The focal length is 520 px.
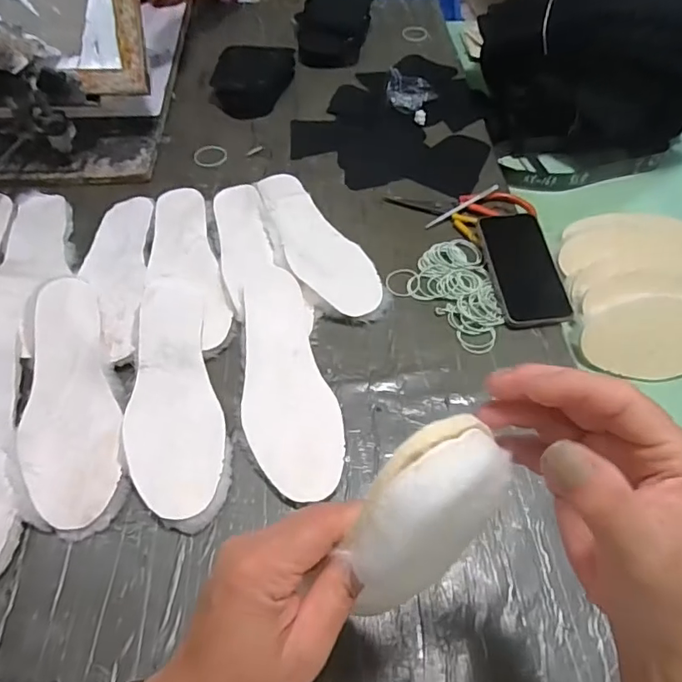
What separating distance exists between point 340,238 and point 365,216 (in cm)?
6.8

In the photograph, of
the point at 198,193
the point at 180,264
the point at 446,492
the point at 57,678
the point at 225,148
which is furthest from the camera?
the point at 225,148

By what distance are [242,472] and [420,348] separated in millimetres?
227

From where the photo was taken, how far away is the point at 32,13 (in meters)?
0.714

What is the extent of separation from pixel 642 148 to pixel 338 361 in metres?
0.623

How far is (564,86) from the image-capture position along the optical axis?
2.527 feet

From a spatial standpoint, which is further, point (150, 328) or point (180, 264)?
point (180, 264)

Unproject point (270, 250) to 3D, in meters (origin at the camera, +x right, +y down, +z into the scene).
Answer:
(-0.085, -0.110, 0.630)

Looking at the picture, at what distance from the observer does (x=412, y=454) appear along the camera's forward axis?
20.8 centimetres

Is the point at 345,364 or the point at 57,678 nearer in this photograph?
the point at 57,678

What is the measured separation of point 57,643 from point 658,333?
0.674 m

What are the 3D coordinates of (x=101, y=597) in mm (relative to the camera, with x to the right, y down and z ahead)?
(-195, 209, 422)

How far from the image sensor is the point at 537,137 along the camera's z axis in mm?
821

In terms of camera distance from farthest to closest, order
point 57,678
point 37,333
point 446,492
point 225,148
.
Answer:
point 225,148 → point 37,333 → point 57,678 → point 446,492

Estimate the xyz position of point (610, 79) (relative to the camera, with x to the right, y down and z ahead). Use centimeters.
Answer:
(39.8, -38.6, 76.6)

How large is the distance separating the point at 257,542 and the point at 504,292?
1.463 ft

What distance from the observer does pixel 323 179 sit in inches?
29.14

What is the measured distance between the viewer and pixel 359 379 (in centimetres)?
54.8

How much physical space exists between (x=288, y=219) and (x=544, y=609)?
0.503 m

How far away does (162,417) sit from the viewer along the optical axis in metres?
0.498

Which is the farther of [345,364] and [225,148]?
[225,148]

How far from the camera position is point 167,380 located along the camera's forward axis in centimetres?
52.6

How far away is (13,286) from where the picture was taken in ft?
1.965
